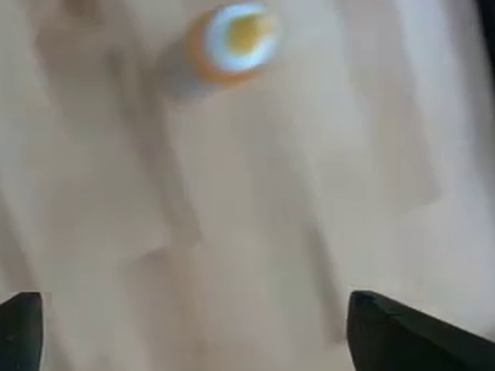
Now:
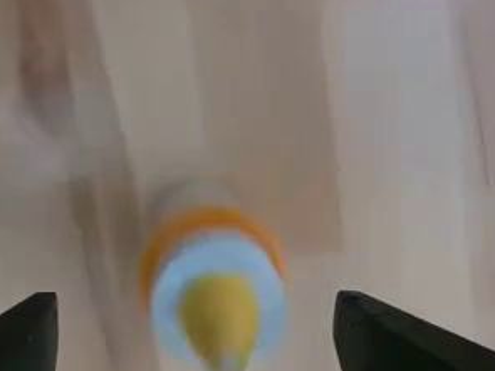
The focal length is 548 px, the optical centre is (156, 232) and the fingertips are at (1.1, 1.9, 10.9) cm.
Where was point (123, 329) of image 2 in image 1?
[151, 139]
